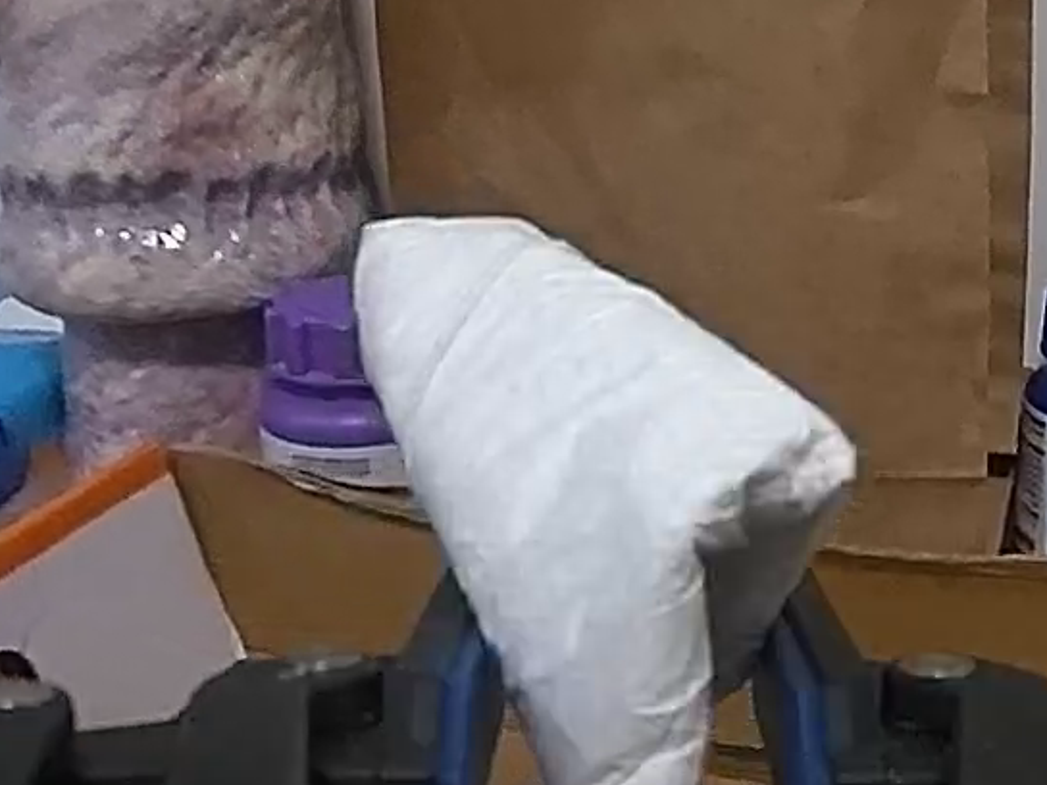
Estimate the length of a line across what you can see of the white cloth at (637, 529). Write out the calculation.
Actual size ≈ 3.4 cm
Edge pixels: (472, 604), (843, 436)
Size in the image = √((843 - 472)² + (604 - 436)²) = 407 px
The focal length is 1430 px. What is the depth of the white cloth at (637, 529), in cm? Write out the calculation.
Depth = focal length · actual size / size in the image = 1430 · 3.4 / 407 = 11.9 cm
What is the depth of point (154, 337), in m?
0.446
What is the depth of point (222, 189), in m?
0.429
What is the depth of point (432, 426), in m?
0.134
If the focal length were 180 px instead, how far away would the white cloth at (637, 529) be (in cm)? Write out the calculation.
Depth = focal length · actual size / size in the image = 180 · 3.4 / 407 = 1.5 cm
